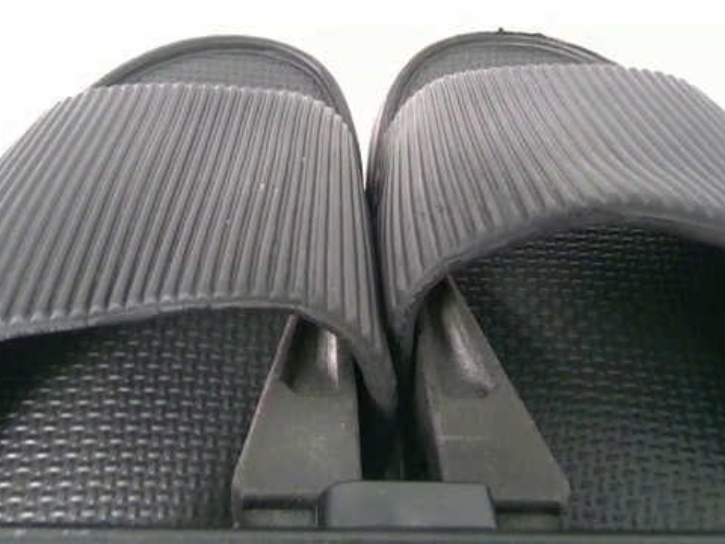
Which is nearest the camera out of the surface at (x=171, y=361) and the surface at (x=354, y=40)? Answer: the surface at (x=171, y=361)
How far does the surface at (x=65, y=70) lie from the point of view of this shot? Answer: approximately 25.4 centimeters
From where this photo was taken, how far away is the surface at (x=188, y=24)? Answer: approximately 26.9 centimeters
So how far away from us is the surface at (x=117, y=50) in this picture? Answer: approximately 26.0 centimeters
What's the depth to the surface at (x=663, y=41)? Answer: approximately 26.1 centimeters
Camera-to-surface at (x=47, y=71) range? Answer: approximately 25.3 centimeters
